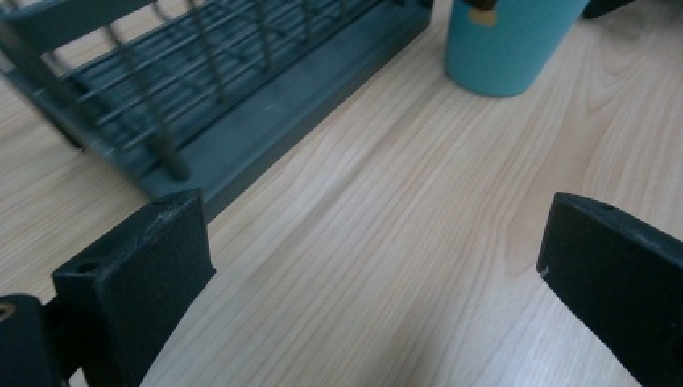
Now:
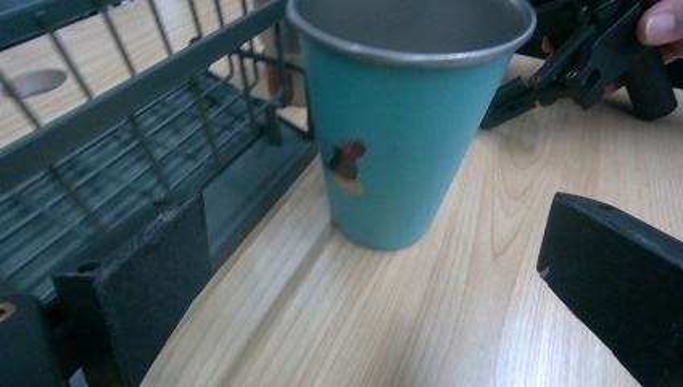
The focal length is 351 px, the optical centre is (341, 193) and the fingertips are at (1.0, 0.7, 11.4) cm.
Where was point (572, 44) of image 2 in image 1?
out of view
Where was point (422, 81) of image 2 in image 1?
out of view
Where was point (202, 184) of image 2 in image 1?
[328, 35]
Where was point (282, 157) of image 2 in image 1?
[405, 16]
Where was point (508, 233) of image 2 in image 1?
[602, 98]
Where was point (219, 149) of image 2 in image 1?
[347, 5]
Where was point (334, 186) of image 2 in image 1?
[465, 23]
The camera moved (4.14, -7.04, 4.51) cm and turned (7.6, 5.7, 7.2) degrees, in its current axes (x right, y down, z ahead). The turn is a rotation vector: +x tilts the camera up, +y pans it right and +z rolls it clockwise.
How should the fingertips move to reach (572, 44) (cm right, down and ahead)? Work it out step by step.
In image 1: out of view, so can't triangulate
Depth by eye: about 20.8 cm
Right of the camera: about 13.9 cm
Down from the camera: about -9.0 cm
Offset = (right, down, depth) - fingertips = (13.9, -9.0, 20.8) - (1.0, 0.7, 11.4) = (12.9, -9.7, 9.4) cm
If I closed now, would that point be between the fingertips? no
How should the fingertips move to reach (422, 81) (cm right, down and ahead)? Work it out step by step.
In image 1: out of view, so can't triangulate
Depth by eye: about 10.2 cm
Right of the camera = (x - centre x) * depth / focal length = (422 - 341) * 10.2 / 351 = 2.4 cm
Down from the camera = (y - centre y) * depth / focal length = (81 - 193) * 10.2 / 351 = -3.3 cm
Offset = (right, down, depth) - fingertips = (2.4, -3.3, 10.2) - (1.0, 0.7, 11.4) = (1.4, -4.0, -1.2) cm
If I closed now, would that point be between the fingertips? no
